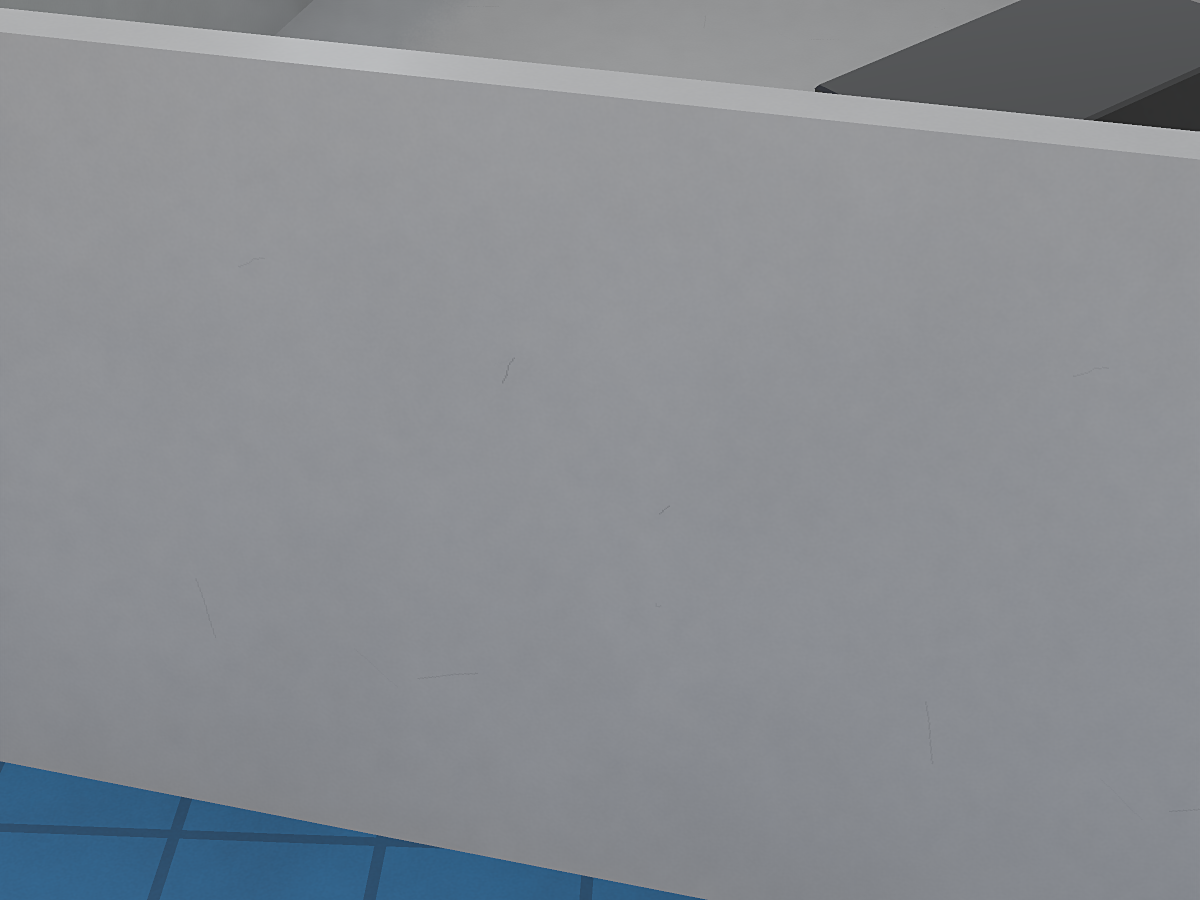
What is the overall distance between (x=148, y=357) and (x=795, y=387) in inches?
4.69

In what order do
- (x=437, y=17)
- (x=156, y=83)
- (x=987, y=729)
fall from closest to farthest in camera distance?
(x=156, y=83), (x=987, y=729), (x=437, y=17)

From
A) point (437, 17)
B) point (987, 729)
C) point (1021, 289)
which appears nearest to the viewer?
point (1021, 289)

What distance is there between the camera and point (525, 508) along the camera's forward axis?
34.9 cm

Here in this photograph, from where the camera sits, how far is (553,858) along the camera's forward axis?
15.56 inches

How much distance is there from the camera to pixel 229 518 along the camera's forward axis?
36.9 cm

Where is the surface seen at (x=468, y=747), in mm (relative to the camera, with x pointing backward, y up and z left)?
(-385, -59, 26)

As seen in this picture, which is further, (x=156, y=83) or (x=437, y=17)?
(x=437, y=17)

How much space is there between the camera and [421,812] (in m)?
0.40

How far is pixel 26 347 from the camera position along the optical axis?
35.9 centimetres

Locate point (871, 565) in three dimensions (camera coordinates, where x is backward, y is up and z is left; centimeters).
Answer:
(-33.6, -2.0, -4.7)

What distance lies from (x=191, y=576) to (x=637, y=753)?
0.09 meters

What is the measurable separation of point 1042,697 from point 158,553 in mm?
170

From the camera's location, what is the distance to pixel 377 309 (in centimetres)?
33.4

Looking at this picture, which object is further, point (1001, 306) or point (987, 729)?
point (987, 729)

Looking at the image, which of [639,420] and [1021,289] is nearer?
[1021,289]

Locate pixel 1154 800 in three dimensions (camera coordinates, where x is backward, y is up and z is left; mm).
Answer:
(-347, -63, -99)

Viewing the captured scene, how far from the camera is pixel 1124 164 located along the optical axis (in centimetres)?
28.6

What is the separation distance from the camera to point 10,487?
1.244 feet

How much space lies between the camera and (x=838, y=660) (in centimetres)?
34.9

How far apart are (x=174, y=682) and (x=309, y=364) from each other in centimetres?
8.9

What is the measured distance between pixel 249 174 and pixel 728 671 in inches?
4.88

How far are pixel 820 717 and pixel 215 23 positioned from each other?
45.9 centimetres
